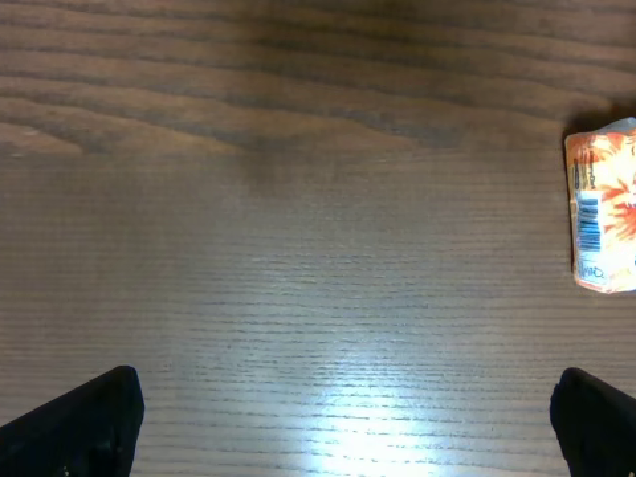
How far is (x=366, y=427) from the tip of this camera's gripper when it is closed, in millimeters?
148

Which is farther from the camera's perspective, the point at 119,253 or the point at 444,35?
the point at 119,253

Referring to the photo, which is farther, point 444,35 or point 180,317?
point 180,317

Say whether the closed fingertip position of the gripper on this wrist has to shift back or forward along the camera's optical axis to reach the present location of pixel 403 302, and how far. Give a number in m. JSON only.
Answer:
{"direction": "forward", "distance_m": 0.121}

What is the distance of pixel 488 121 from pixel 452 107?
19mm

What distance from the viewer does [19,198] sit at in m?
0.217

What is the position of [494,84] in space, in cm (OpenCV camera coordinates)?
(8.4, -7.4, 19.9)

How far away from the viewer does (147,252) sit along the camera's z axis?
0.218 meters

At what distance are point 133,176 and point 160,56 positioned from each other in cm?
5.8

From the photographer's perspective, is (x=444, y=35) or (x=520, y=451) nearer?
(x=444, y=35)

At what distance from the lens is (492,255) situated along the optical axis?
211 millimetres

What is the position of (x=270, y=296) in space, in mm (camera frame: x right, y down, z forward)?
(-23, 29, 219)

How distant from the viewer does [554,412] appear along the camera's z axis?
0.092 meters

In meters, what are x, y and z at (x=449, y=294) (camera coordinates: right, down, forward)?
(0.067, 0.029, 0.214)

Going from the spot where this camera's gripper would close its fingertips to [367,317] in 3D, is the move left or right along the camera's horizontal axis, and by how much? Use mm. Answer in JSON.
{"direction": "right", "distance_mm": 20}

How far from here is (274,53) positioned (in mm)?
202

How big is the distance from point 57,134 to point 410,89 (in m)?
0.169

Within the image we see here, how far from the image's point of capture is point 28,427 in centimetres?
6.9

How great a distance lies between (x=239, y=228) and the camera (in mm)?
215

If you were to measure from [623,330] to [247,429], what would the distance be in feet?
0.670

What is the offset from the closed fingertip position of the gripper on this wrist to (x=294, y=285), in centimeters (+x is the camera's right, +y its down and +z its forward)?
(-1.7, -1.0, 12.2)

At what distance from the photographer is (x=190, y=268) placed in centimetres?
21.8

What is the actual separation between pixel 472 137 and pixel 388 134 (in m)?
0.040

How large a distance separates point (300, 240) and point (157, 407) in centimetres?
11.6

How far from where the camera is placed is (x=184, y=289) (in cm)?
22.0
